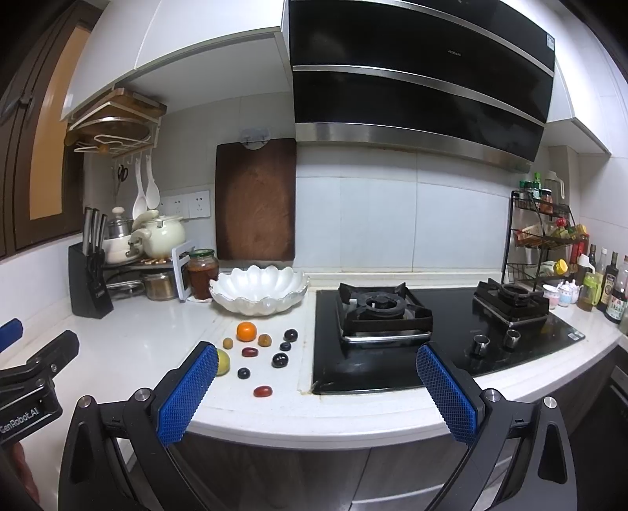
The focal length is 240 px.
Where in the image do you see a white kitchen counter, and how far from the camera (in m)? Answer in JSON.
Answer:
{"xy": [149, 346], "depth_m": 0.429}

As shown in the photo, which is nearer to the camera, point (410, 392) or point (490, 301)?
point (410, 392)

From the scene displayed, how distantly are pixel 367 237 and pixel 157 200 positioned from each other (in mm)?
721

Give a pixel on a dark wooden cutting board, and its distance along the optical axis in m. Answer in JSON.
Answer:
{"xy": [255, 199], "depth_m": 0.723}

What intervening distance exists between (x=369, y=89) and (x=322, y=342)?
64.5 cm

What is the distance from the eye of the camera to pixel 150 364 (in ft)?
1.21

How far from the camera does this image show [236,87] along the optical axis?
561 mm

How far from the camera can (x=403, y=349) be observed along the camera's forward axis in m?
0.45

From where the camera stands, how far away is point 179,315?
0.58 m

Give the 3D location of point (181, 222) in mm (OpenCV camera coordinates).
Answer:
(-495, -173, 771)

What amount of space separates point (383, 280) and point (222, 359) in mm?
598

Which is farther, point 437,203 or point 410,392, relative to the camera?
point 437,203

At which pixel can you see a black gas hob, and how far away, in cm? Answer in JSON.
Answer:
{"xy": [435, 334], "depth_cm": 49.2}

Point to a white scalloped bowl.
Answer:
[259,293]

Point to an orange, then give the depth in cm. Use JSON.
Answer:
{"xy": [246, 331], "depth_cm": 48.1}

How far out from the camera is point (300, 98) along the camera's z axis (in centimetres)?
52.7

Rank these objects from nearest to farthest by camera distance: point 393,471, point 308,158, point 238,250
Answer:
point 393,471, point 308,158, point 238,250

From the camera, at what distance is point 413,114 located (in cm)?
53.7

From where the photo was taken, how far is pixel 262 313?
57.4 centimetres

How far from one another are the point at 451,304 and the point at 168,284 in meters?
0.88

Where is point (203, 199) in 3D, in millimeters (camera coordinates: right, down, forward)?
(-394, -244, 744)

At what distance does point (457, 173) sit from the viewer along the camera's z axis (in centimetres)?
71.1
